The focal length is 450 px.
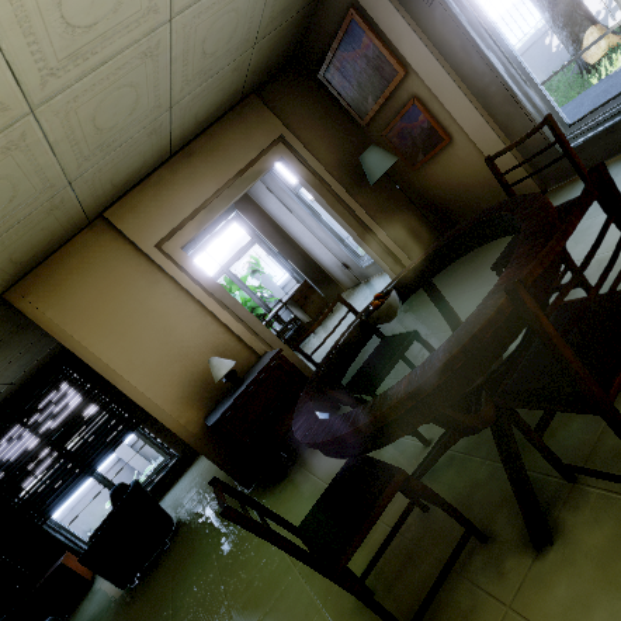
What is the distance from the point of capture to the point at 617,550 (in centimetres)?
124

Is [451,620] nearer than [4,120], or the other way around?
[451,620]

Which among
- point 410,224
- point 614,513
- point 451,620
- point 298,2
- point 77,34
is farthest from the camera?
point 410,224

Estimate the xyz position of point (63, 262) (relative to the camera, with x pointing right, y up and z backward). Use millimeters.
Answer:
(-2168, 416, -4372)

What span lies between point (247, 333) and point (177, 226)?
1.25 meters

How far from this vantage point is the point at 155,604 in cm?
418

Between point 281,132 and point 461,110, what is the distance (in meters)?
1.95

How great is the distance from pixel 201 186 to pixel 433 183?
2579 millimetres

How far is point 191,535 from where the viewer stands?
4.90m

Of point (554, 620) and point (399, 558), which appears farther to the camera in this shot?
point (399, 558)

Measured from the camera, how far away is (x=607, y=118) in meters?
3.31

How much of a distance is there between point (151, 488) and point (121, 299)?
4.74 m

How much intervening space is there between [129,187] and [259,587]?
3.66 metres

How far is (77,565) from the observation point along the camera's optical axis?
23.2ft

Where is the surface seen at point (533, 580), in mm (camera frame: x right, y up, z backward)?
(751, -912, -1387)

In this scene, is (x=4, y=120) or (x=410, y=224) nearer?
(x=4, y=120)

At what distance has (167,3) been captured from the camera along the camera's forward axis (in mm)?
2831

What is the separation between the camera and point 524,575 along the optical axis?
56.2 inches

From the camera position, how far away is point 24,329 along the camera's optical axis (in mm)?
5445

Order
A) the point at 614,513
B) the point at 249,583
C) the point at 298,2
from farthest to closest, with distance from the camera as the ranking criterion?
the point at 298,2 > the point at 249,583 > the point at 614,513

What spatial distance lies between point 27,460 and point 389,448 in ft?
22.5

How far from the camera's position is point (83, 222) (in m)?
4.38

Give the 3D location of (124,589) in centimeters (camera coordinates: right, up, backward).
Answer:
(-203, -311, -514)
